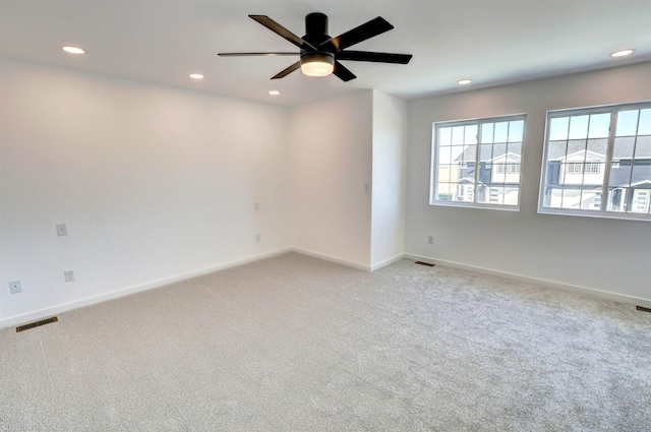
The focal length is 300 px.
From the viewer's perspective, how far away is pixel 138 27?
216cm

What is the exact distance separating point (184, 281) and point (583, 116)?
516 centimetres

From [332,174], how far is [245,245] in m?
1.73

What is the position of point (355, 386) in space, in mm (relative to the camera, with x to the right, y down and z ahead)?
(202, 1149, 2039)

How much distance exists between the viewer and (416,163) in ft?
15.1

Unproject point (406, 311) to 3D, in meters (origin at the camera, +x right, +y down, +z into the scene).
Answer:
(0.82, 0.97, 3.09)

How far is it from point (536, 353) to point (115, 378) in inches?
125

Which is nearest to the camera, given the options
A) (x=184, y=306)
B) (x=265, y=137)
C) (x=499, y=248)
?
(x=184, y=306)

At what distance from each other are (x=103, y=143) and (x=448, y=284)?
4.30 meters

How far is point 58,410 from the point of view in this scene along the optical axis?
1.87 m

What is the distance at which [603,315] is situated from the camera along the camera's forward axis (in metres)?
2.96

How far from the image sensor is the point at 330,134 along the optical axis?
14.7ft

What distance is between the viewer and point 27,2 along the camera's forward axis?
1828 mm

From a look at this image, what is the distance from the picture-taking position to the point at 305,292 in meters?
3.60

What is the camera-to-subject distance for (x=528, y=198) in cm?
373

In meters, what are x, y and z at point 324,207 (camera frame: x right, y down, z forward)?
(-0.01, -0.13, 4.75)

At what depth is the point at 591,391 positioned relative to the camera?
199 centimetres

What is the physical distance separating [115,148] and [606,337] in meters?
5.12

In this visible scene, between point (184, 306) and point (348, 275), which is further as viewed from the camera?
point (348, 275)

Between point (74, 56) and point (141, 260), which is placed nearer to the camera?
point (74, 56)

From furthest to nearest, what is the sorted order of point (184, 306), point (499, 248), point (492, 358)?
point (499, 248) → point (184, 306) → point (492, 358)

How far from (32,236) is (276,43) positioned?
2977 millimetres

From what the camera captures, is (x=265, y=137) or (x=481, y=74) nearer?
(x=481, y=74)
